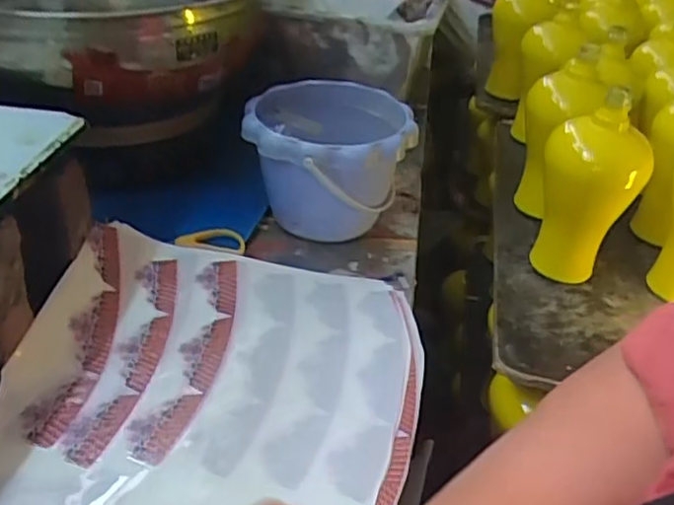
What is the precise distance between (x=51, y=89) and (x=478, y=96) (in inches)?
43.65

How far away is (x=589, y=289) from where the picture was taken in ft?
2.40

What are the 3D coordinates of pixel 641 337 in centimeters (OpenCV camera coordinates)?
(16.2, 4.5, 35.0)

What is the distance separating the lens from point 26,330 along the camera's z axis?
1.519 feet

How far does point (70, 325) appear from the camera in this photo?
0.49 m

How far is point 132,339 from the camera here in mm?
508

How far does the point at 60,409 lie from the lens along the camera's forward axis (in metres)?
0.45

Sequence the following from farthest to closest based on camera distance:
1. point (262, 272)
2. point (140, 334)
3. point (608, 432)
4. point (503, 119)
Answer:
point (503, 119) → point (262, 272) → point (140, 334) → point (608, 432)

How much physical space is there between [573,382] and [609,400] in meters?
0.03

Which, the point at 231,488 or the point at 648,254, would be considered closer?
the point at 231,488

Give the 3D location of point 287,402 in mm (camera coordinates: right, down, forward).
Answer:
(-35, 107, 468)

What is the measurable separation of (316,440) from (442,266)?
831 millimetres

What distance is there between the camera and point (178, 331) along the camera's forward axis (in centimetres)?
51.6

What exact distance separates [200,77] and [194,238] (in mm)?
147

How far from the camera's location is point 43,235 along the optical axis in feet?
1.53

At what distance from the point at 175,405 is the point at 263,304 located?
0.12 metres

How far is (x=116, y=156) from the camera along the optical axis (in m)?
0.65

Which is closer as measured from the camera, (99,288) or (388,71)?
(99,288)

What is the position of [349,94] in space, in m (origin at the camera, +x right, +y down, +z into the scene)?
(0.013, -0.163, 0.675)

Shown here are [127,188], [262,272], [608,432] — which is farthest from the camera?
[127,188]

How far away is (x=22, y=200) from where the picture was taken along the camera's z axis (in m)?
0.44

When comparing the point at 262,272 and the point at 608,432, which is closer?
the point at 608,432

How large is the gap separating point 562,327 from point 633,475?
1.285 ft
